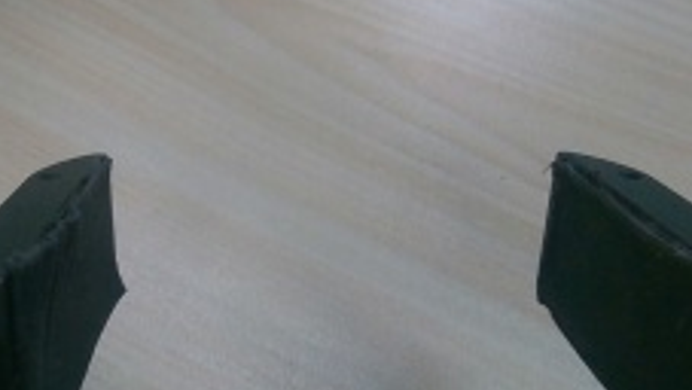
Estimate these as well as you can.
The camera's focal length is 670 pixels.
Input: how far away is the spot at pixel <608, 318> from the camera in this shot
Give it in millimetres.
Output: 87 millimetres.
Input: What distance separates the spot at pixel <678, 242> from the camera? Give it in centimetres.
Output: 7.7 centimetres.
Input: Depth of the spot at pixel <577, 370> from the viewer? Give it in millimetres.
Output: 144 millimetres.
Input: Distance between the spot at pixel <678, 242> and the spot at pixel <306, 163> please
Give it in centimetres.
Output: 9.5 centimetres.
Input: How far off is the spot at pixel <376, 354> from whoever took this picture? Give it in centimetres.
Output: 13.9 centimetres.
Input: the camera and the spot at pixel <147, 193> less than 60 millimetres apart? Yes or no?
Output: No.
